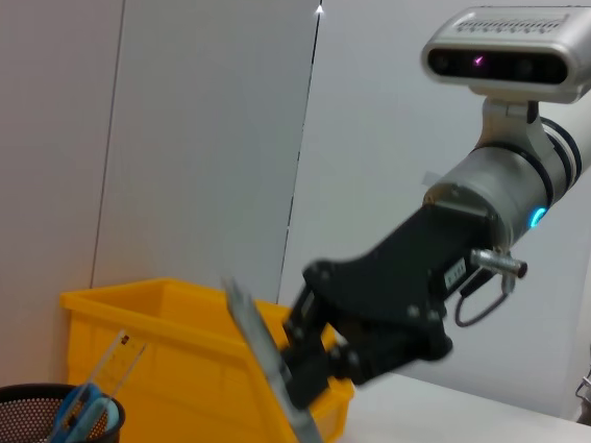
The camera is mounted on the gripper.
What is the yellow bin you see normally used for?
It is normally used for storing or carrying items.
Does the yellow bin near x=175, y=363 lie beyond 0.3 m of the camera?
Yes
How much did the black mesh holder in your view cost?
I can't tell its price from the photo.
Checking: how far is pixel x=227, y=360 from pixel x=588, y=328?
Approx. 2.115 m
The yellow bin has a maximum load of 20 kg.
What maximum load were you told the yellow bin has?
20 kg
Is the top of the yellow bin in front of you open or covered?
Open
